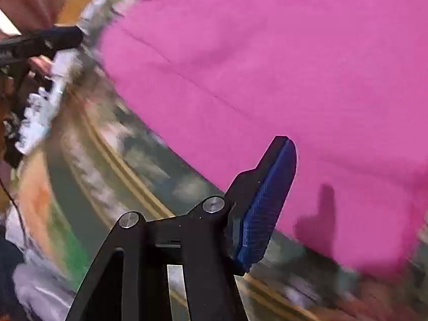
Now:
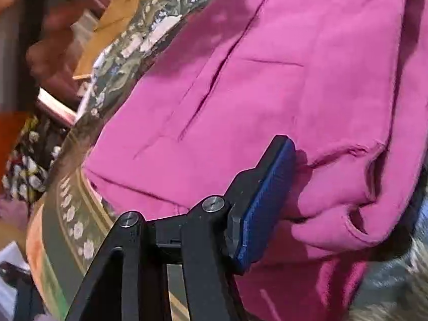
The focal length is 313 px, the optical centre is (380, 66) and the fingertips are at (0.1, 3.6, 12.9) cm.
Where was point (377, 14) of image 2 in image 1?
[367, 20]
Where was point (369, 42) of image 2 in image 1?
[358, 40]
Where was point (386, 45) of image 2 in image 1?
[370, 46]
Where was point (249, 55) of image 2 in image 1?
[247, 36]
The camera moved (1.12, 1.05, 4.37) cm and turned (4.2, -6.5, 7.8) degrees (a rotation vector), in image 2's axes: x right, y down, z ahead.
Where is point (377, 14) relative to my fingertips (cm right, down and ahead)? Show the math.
In image 1: (367, 20)
Lens distortion: small
With the camera's turn undone = (367, 20) rotated by (-4.2, 6.5, -7.8) degrees = (398, 43)
Disparity in y = 43 - 14 = 29 px
Pixels from centre = 43 - 66 = -23 px
Depth = (focal length × move down - pixels from centre × move ahead) / disparity = (313 × 1.05 - (-23) × 4.37) / 29 = (328.65 - (-100.51)) / 29 = 429.16 / 29 = 14.8 cm
Right of the camera = (x - centre x) × depth / focal length = (377 - 380) × 14.8 / 313 = -0.1 cm
Down from the camera = (y - centre y) × depth / focal length = (14 - 66) × 14.8 / 313 = -2.5 cm
From the fingertips = (right, down, depth) - fingertips = (-0.1, -2.5, 14.8) - (0.1, 3.6, 12.9) = (-0.2, -6.1, 1.9) cm
Between the fingers? no
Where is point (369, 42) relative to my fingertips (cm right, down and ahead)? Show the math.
In image 1: (358, 40)
Lens distortion: small
With the camera's turn undone = (358, 40) rotated by (-4.2, 6.5, -7.8) degrees = (392, 64)
Disparity in x = 392 - 369 = 23 px
Pixels from centre = 392 - 380 = 12 px
Depth = (focal length × move right - pixels from centre × move ahead) / disparity = (313 × 1.12 - 12 × 4.37) / 23 = (350.56 - 52.44) / 23 = 298.12 / 23 = 13.0 cm
Right of the camera = (x - centre x) × depth / focal length = (369 - 380) × 13.0 / 313 = -0.5 cm
Down from the camera = (y - centre y) × depth / focal length = (42 - 66) × 13.0 / 313 = -1.0 cm
From the fingertips = (right, down, depth) - fingertips = (-0.5, -1.0, 13.0) - (0.1, 3.6, 12.9) = (-0.6, -4.6, 0.1) cm
Between the fingers? no
